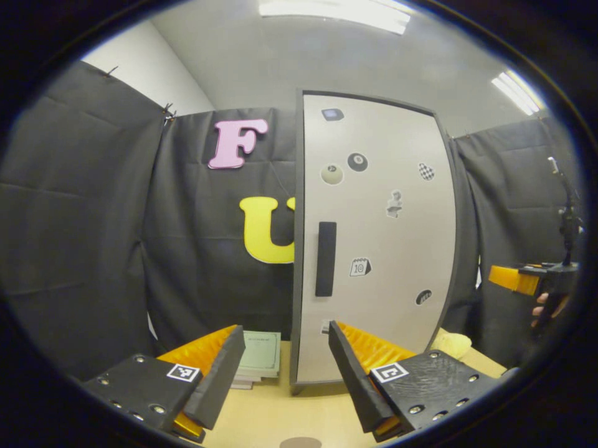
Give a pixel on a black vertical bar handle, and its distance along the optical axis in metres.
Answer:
[326, 259], 0.362 metres

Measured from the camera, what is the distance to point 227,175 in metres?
0.903

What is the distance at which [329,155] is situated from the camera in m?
0.384

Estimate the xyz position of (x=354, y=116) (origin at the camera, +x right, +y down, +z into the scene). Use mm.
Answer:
(138, -293, 398)

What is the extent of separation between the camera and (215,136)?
36.07 inches

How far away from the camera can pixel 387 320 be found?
373 millimetres

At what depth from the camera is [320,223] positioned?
36.7cm

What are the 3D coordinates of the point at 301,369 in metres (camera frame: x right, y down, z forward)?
(0.014, 0.409, 0.368)

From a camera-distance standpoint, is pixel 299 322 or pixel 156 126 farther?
pixel 156 126

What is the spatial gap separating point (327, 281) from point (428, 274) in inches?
9.94

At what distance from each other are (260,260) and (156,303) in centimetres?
62.4

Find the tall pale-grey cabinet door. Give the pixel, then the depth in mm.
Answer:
(375, 236), 377 mm

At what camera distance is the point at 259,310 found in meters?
0.843

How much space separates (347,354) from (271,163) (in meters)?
0.961

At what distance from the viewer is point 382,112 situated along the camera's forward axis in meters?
0.401

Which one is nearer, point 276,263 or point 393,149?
point 393,149

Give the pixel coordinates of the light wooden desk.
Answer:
(275, 414)

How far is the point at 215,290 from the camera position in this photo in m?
0.822

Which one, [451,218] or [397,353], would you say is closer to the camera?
[397,353]

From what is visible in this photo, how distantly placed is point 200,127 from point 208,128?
2.09 inches
